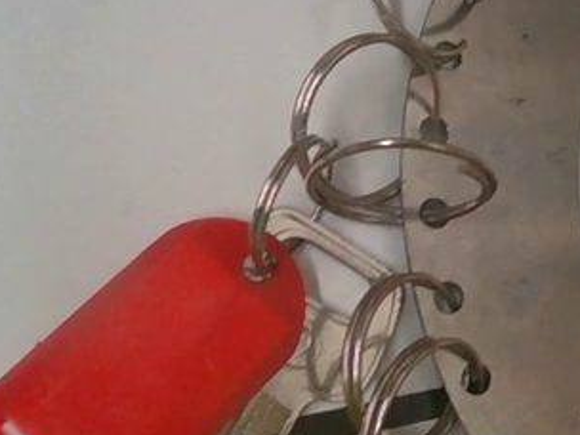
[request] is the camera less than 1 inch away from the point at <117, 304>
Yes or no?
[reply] No
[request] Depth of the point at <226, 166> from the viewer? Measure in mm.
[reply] Roughly 101 millimetres.
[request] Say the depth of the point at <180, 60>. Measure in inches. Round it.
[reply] Its depth is about 4 inches.
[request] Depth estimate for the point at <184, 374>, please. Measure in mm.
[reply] 91 millimetres.
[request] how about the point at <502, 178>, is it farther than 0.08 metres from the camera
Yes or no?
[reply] Yes
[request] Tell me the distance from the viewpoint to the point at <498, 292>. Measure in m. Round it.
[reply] Approximately 0.10 metres.
